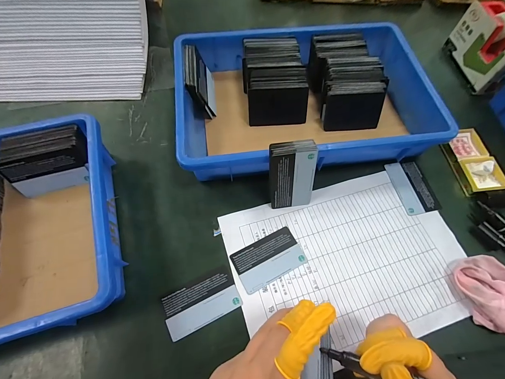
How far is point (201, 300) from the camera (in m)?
0.278
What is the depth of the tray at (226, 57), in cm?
37.3
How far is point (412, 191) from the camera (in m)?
0.353
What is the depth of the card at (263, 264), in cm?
30.3
